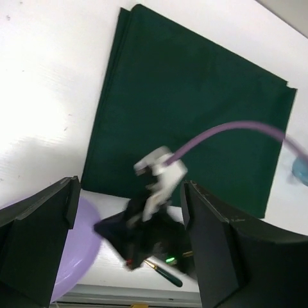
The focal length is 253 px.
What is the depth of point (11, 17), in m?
0.395
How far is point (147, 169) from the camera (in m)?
0.288
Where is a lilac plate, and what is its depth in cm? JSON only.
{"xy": [82, 237], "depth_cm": 43.9}
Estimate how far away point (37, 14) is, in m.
0.409
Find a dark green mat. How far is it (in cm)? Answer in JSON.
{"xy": [190, 115], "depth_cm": 52.4}
